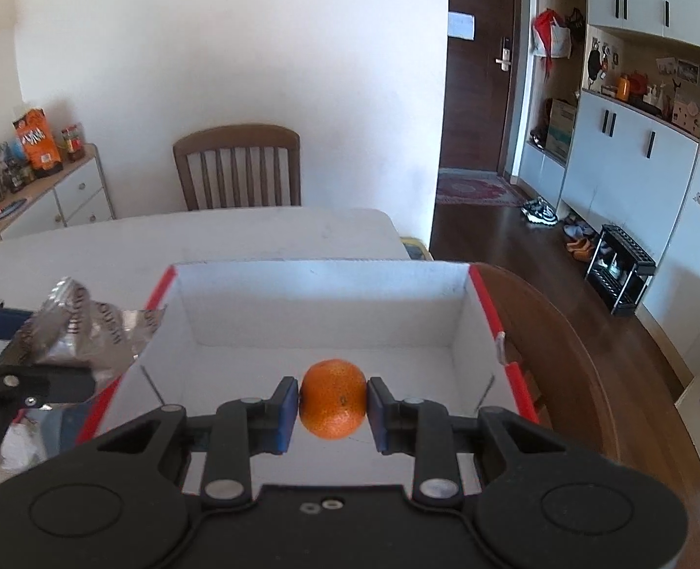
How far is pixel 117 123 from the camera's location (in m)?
1.045

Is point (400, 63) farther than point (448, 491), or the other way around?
point (400, 63)

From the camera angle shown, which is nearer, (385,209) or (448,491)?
(448,491)

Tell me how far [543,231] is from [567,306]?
2.586 ft

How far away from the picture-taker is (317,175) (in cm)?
126.6

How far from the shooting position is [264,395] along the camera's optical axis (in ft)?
1.066

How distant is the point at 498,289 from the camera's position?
1.459ft

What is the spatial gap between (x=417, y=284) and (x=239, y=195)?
41.92 inches

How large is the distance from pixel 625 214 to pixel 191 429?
218.4 centimetres

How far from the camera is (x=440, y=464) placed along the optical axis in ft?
0.210

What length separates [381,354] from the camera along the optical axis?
36.7 cm

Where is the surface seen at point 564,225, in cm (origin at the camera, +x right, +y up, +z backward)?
(150.4, 42.7, -221.3)

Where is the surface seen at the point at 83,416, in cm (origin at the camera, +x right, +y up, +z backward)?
(-27.6, -13.5, -28.5)

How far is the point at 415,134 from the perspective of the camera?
119.0 cm

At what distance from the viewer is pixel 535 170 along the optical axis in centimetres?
247.8

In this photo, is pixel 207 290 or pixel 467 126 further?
pixel 467 126

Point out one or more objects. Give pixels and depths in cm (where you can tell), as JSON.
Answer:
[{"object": "white marble table", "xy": [194, 244], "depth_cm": 54.3}, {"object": "packet", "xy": [77, 327]}, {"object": "wooden chair", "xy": [239, 166], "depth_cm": 117.5}]

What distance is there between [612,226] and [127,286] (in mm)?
2112
